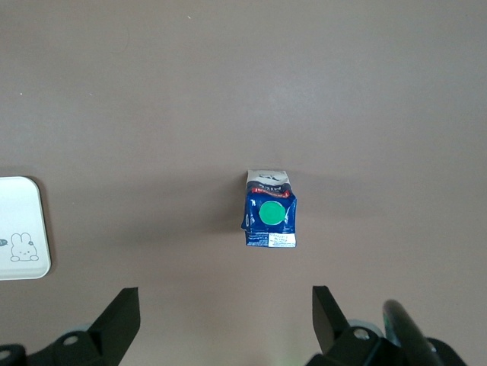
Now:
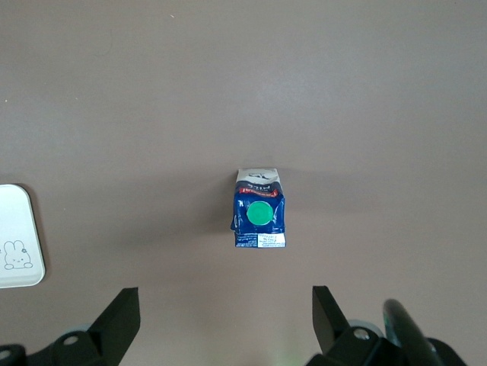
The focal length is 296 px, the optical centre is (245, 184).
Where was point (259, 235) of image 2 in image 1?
[270, 235]
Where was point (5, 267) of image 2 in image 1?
[11, 259]
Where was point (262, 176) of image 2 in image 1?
[272, 177]
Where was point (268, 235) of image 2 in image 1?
[280, 235]
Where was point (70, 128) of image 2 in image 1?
[83, 123]
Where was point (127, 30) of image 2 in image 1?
[144, 29]
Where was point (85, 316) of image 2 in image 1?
[88, 311]
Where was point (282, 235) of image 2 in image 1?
[293, 235]
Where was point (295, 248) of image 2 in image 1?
[302, 249]
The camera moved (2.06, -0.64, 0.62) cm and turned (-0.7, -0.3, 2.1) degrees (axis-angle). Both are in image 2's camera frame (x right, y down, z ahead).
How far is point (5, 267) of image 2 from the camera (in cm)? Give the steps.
Same point in image 1: (11, 259)
Lens distortion: small
Corrected for the turn = (11, 259) rotated by (0.7, 0.3, -2.1) degrees = (17, 263)
Disparity in x = 17 - 5 = 12 px
Pixels from centre = 17 - 245 = -228 px
Depth = (focal length * move right - pixels from centre * move ahead) / disparity = (296 * 2.06 - (-228) * 0.62) / 12 = (609.76 - (-141.36)) / 12 = 751.12 / 12 = 62.6 cm
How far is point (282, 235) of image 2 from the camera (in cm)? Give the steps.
Same point in image 1: (293, 235)
Lens distortion: small
Corrected for the turn = (293, 235) rotated by (0.7, 0.3, -2.1) degrees = (296, 230)
Disparity in x = 296 - 282 = 14 px
Pixels from centre = 296 - 245 = 51 px
Depth = (focal length * move right - pixels from centre * move ahead) / disparity = (296 * 2.06 - 51 * 0.62) / 14 = (609.76 - 31.62) / 14 = 578.14 / 14 = 41.3 cm
